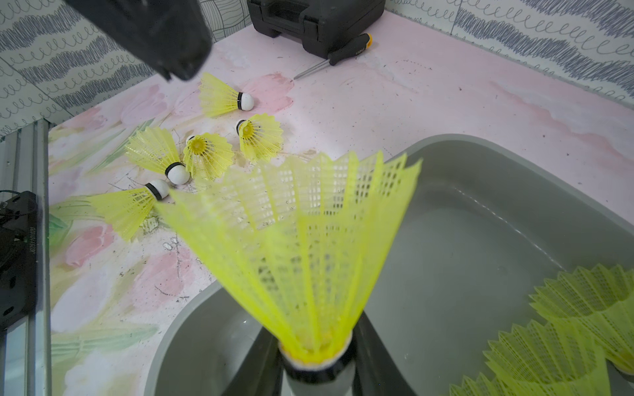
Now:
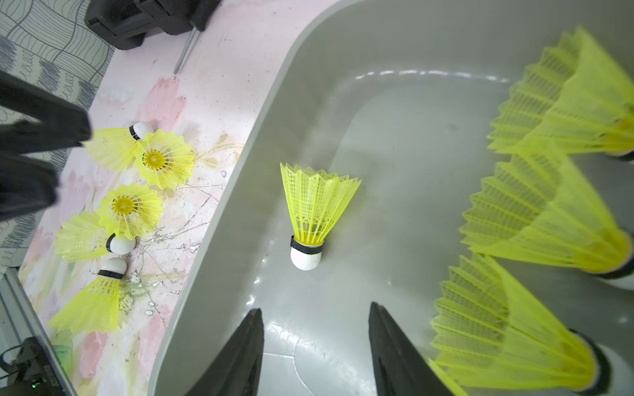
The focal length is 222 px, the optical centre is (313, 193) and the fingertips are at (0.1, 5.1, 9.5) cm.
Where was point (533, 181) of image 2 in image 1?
[555, 351]
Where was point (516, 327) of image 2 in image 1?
out of view
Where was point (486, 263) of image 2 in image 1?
[502, 392]
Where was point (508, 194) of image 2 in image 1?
[529, 348]
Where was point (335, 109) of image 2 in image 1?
[417, 196]
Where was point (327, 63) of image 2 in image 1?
[434, 164]
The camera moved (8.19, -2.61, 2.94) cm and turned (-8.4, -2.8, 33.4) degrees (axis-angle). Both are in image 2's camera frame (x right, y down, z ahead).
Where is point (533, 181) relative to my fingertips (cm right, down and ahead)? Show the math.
Match in image 1: (555, 351)
Lens distortion: small
Without the rotation = (555, 351) rotated by (8.4, 2.8, -33.4) degrees = (608, 157)
Parallax in x = 608 - 533 = 75 px
Pixels from centre = 608 - 313 = 295 px
Depth = (focal length * move right - pixels from centre * move ahead) / parallax = (222 * 8.19 - 295 * 2.94) / 75 = (1818.18 - 867.3) / 75 = 950.88 / 75 = 12.7 cm
Right of the camera = (x - centre x) * depth / focal length = (533 - 313) * 12.7 / 222 = 12.6 cm
Down from the camera = (y - centre y) * depth / focal length = (181 - 193) * 12.7 / 222 = -0.7 cm
Offset = (right, down, depth) - fingertips = (12.6, -0.7, 12.7) - (0.1, 5.1, 9.5) = (12.5, -5.8, 3.2) cm
Would closing now pinch that exact spot? no
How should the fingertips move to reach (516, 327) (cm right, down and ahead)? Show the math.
Match in image 1: out of view, so can't triangulate
Depth by eye: about 9.4 cm
Right of the camera: about 8.7 cm
Down from the camera: about 5.3 cm
Offset = (right, down, depth) - fingertips = (8.7, 5.3, 9.4) - (0.1, 5.1, 9.5) = (8.6, 0.2, -0.1) cm
Would closing now pinch that exact spot? no
